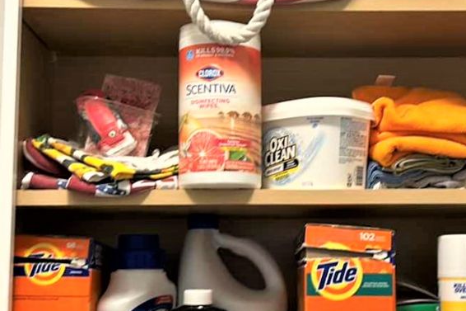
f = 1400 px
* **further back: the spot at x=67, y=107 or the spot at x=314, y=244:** spot at x=67, y=107
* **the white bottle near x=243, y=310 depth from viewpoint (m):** 1.82
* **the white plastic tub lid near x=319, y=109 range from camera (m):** 1.77
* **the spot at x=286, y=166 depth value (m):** 1.77
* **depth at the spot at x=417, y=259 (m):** 2.03
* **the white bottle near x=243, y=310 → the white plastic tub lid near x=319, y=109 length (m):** 0.28
